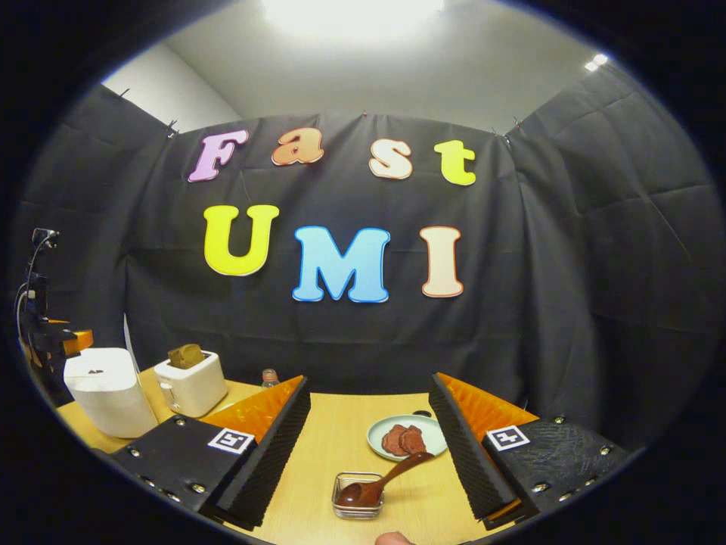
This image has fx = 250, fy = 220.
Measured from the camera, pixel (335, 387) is 82.5 centimeters away.
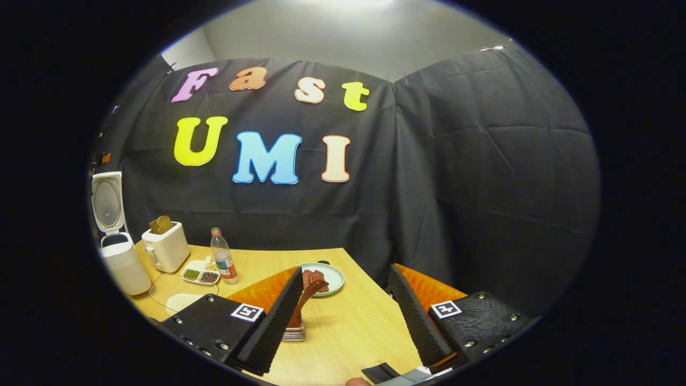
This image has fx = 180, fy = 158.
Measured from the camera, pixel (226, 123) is 68.2 centimeters away.
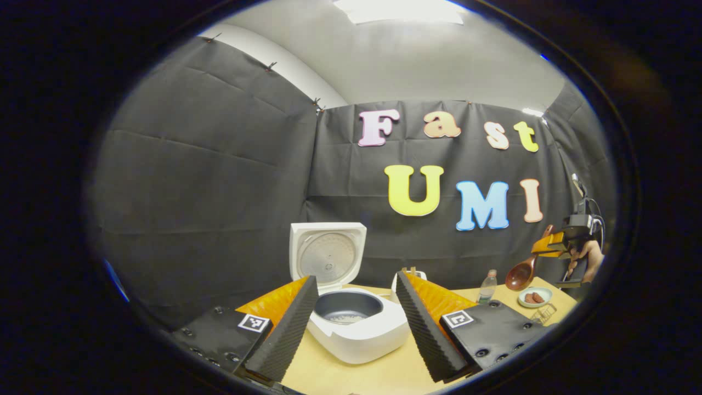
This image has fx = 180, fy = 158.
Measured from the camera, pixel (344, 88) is 262.8 centimeters away.
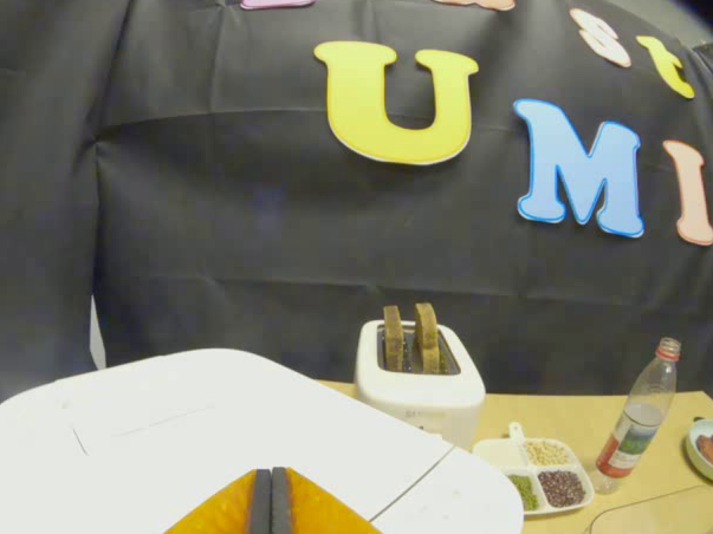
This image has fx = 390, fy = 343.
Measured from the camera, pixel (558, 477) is 37.1 centimeters away.
